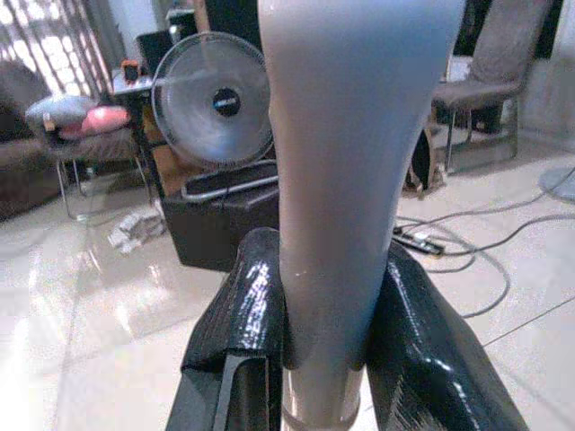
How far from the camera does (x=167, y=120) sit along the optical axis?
3.377ft

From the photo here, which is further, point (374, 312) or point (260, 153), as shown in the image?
point (260, 153)

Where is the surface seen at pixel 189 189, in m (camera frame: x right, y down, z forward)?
(-0.337, -0.086, 1.196)

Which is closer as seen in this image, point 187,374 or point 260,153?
point 187,374

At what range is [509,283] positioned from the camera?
1.070 m

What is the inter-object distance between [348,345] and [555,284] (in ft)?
4.077

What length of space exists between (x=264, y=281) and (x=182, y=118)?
1068 mm

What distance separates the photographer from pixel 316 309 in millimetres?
65

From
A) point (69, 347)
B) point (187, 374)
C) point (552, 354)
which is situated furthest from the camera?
point (69, 347)

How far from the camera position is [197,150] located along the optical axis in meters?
1.081

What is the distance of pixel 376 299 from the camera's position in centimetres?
6.9

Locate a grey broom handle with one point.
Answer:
(350, 179)

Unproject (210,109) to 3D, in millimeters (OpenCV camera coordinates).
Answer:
(-239, -315, 1070)

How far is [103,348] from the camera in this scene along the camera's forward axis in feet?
3.358

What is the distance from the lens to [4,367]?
1003 mm

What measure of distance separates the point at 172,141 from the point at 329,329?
3.515 ft

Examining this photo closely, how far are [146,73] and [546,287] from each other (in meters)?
1.476

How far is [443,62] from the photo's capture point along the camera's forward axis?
7.2 cm
